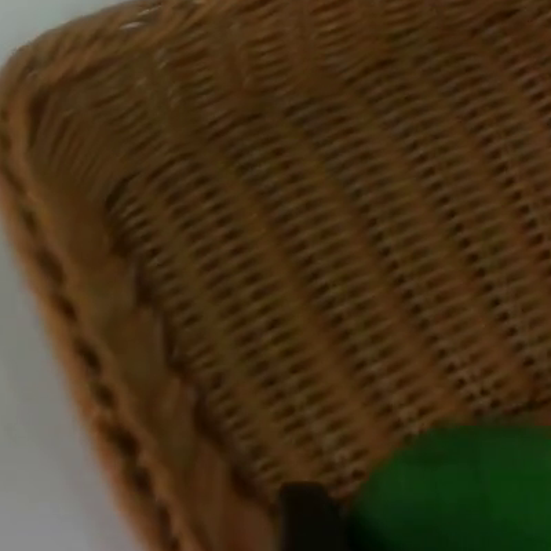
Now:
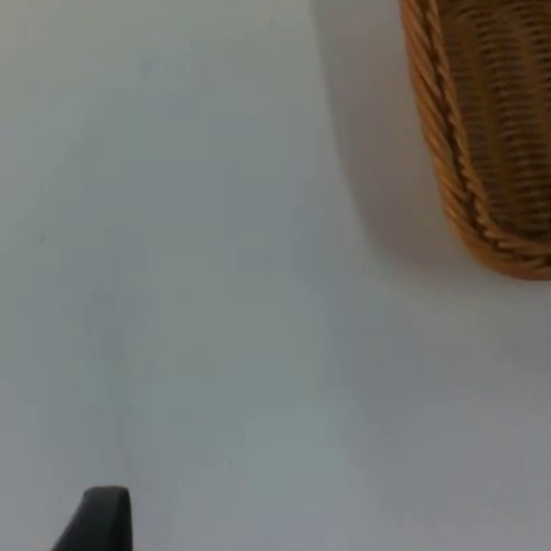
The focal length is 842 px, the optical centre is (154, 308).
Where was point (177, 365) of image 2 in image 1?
out of view
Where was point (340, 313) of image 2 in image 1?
out of view
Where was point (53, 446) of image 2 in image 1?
out of view
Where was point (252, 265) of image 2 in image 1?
out of view
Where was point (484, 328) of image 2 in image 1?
out of view
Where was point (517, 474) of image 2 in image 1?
out of view
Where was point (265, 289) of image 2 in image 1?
out of view
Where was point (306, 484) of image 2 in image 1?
out of view
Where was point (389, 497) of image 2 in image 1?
out of view
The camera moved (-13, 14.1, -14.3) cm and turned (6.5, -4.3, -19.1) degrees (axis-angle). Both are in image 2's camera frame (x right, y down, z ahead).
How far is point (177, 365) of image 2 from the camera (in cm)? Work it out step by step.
Match in image 1: out of view, so can't triangulate
Depth by eye ≈ 38.5 cm
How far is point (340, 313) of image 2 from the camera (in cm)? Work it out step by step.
Match in image 1: out of view, so can't triangulate
Depth by eye ≈ 39.6 cm
